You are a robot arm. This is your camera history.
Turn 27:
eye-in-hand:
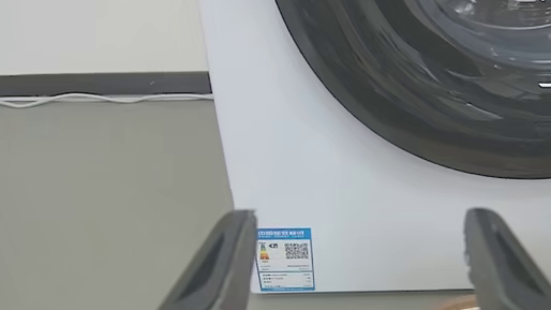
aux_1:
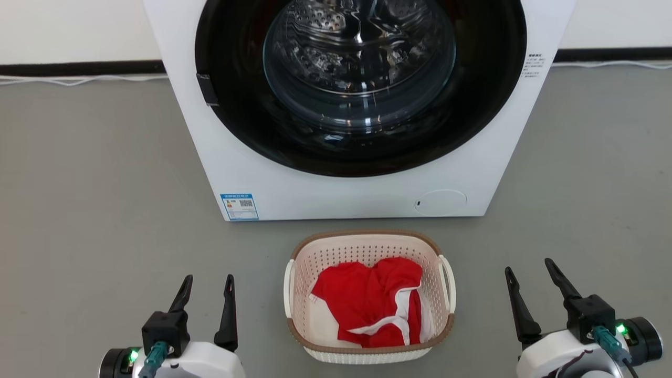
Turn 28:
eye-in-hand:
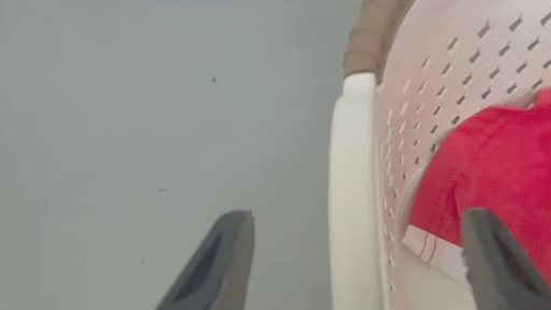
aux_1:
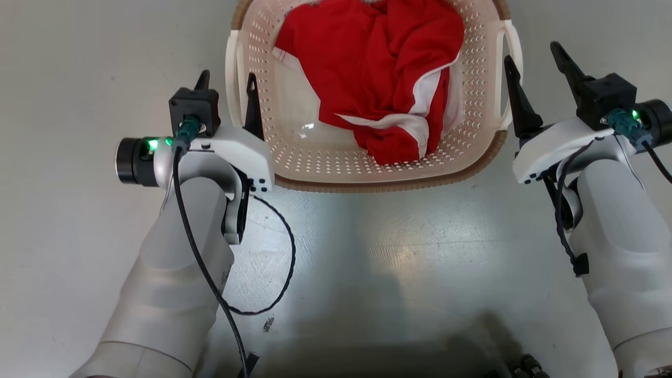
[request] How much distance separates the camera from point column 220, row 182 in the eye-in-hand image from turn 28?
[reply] around 0.284 m
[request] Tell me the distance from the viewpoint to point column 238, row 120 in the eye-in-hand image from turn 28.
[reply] around 0.293 m
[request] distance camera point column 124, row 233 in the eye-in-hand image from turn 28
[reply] around 0.285 m
